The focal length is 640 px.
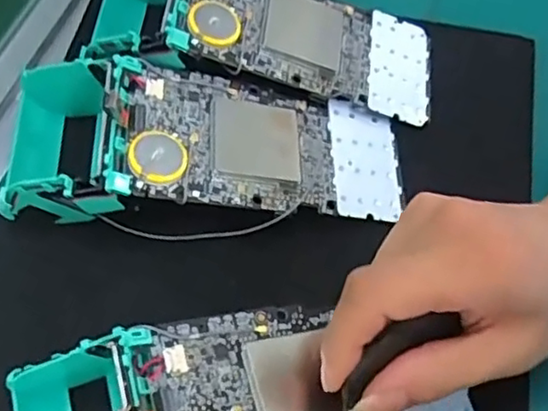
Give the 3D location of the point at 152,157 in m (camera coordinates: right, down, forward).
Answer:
(-0.051, -0.020, 0.271)

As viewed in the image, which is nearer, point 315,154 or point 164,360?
point 164,360

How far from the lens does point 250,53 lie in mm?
300

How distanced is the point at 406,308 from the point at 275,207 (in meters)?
0.094

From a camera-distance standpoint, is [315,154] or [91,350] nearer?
[91,350]

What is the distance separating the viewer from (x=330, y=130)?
0.309 metres

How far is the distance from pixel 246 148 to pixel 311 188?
3.4 centimetres

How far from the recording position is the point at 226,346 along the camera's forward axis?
0.775 feet

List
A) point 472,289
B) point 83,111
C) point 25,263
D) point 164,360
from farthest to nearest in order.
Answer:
1. point 83,111
2. point 25,263
3. point 164,360
4. point 472,289

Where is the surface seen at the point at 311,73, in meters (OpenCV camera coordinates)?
(0.018, -0.063, 0.309)

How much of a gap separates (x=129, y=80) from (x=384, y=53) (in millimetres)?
133

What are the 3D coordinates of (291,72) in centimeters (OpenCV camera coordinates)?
(0.9, -6.3, 30.5)

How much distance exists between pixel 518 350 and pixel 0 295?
21.7 cm

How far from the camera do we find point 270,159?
287 mm

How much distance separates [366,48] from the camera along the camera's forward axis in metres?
0.331

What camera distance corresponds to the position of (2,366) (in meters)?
0.276

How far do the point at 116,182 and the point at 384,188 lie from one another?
124 millimetres

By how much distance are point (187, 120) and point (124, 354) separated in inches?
4.37

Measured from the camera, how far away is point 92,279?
0.974 ft

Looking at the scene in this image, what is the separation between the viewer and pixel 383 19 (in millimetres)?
345

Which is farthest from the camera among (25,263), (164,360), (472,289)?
(25,263)

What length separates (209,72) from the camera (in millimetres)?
300

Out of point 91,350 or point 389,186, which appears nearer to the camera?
point 91,350
